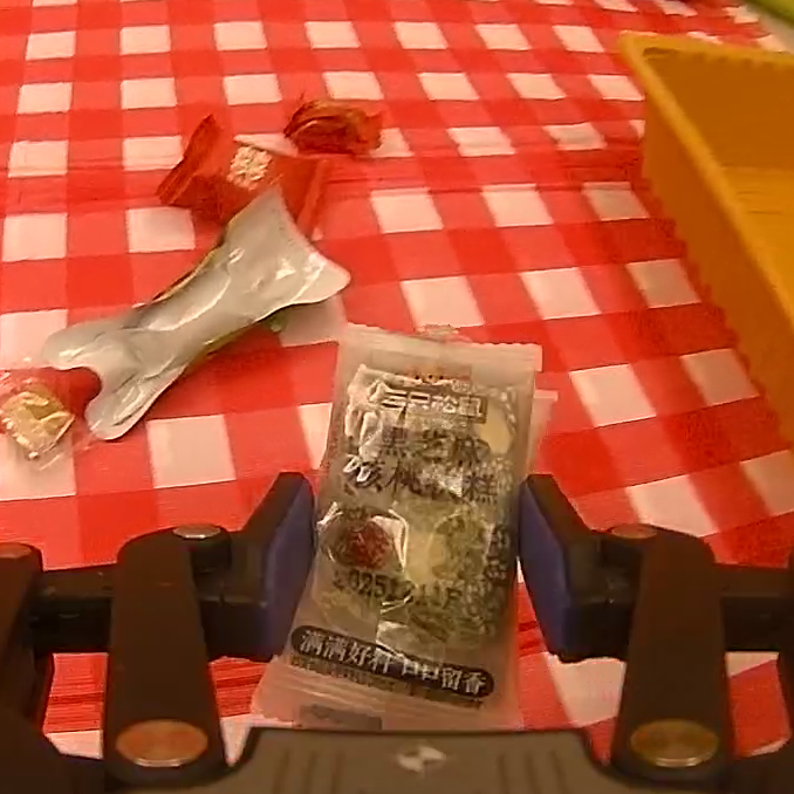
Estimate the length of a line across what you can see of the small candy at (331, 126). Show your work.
True span ≈ 4.6 cm
Edges: (287, 124), (381, 129)
Apparent span = √((381 − 287)² + (129 − 124)²) = 94 px
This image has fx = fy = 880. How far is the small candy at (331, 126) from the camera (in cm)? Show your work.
Depth = focal length × true span / apparent span = 880 × 4.6 / 94 = 43.1 cm
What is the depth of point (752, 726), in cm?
24.4
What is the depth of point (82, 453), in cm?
28.0
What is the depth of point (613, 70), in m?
0.531
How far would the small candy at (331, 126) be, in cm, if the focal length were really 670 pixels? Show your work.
Depth = focal length × true span / apparent span = 670 × 4.6 / 94 = 32.8 cm
